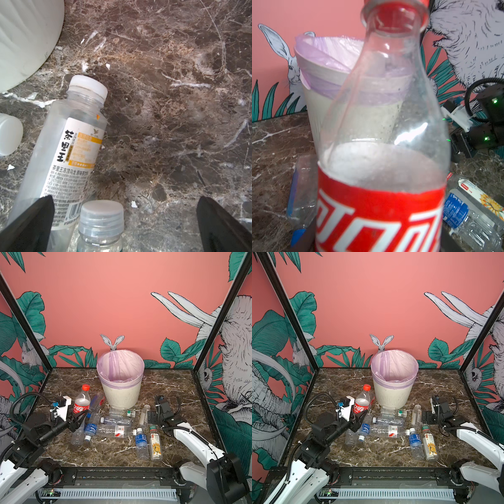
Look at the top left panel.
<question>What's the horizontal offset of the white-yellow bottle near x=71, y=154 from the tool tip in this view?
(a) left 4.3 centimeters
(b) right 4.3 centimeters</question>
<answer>a</answer>
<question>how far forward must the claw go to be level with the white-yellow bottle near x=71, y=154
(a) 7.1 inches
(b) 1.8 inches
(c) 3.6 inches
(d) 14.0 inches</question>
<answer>b</answer>
